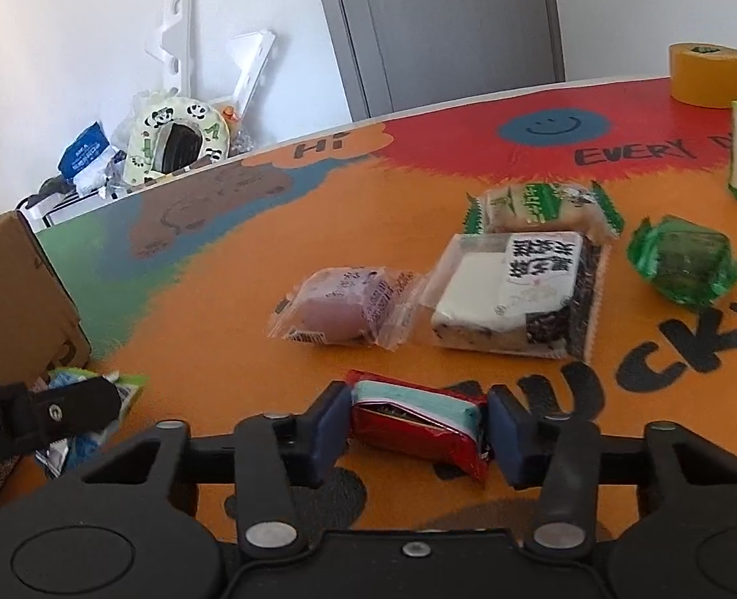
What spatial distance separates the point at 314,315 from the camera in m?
0.207

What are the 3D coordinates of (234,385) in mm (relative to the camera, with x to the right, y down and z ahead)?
(-62, 39, 216)

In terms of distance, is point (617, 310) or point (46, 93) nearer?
point (617, 310)

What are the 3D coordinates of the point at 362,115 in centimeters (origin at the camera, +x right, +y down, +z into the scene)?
(-3.0, -70.2, 179.9)

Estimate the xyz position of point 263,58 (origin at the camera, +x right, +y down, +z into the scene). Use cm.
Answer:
(-38.6, -83.6, 155.0)

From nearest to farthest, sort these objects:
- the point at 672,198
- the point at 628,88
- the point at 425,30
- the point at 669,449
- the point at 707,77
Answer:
the point at 669,449 < the point at 672,198 < the point at 707,77 < the point at 628,88 < the point at 425,30

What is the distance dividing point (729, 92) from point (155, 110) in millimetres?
1574

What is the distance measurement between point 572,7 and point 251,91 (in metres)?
1.185

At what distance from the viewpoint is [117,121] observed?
177.2cm

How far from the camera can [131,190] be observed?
1.603 m

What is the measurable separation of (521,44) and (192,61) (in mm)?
1265

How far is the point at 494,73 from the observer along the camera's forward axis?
1706 mm

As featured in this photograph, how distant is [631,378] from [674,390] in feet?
0.057

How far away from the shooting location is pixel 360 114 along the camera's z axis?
179.6cm

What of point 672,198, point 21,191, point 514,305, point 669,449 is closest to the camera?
point 669,449

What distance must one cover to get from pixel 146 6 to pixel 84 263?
65.42 inches

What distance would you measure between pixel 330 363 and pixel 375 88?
1.739 m

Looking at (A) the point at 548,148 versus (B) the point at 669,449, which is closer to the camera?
(B) the point at 669,449

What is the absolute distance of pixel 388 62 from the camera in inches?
66.25

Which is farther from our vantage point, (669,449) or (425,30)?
(425,30)

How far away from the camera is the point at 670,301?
0.183m

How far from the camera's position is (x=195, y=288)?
0.979 feet

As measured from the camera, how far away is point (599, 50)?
130.0 cm
